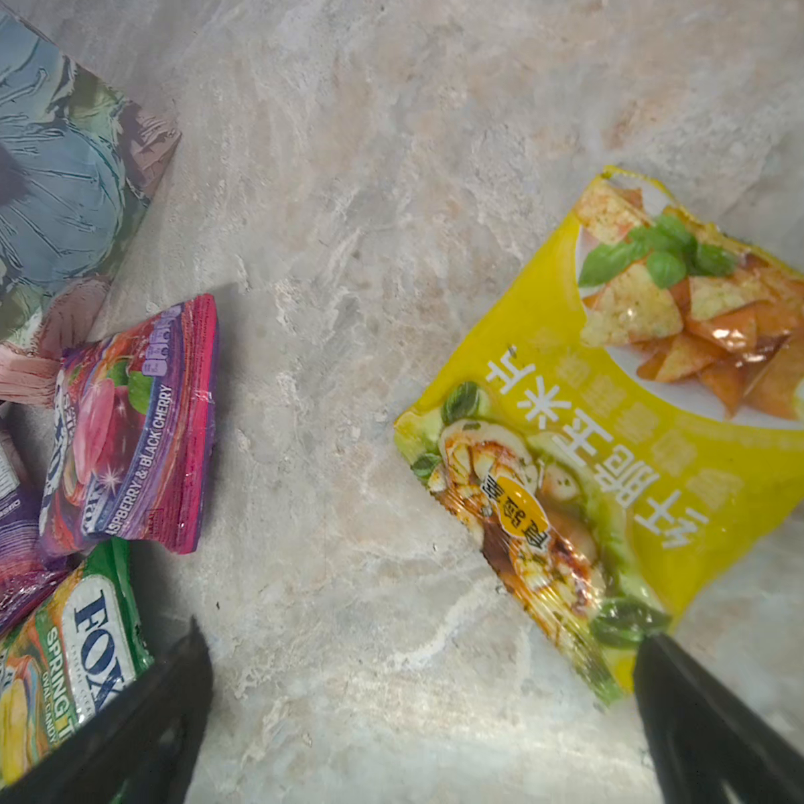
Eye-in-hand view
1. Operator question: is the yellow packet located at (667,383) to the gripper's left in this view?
nope
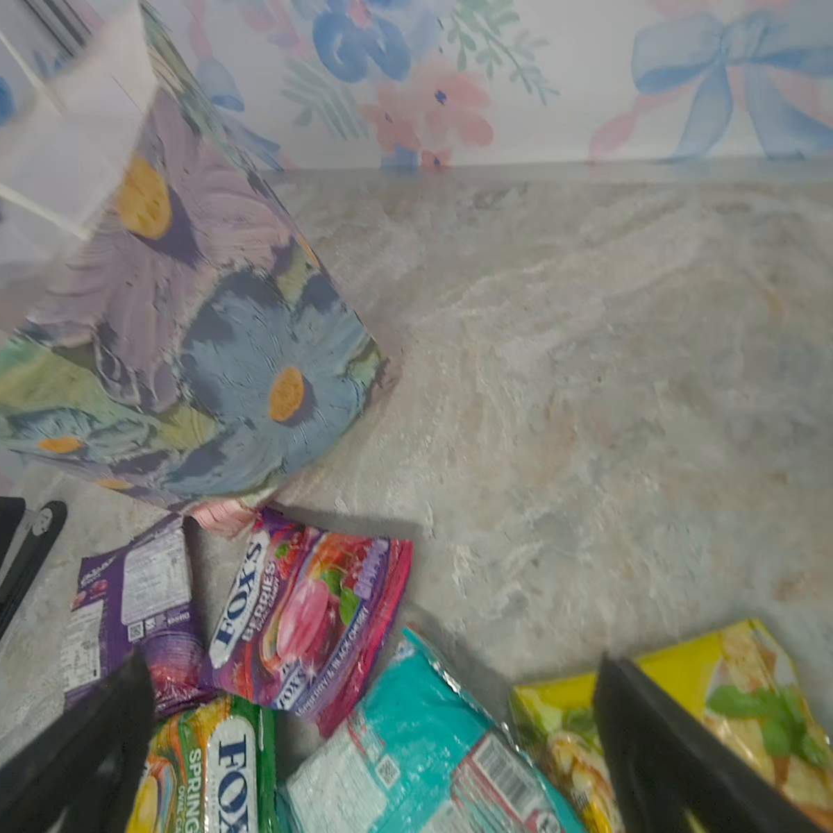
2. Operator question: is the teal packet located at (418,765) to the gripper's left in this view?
nope
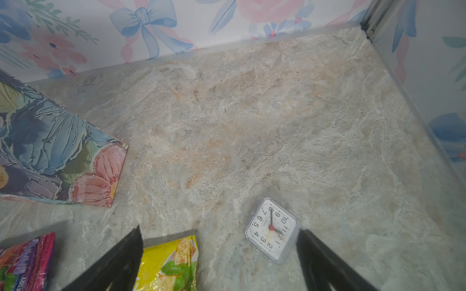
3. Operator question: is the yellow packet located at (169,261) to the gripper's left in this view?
yep
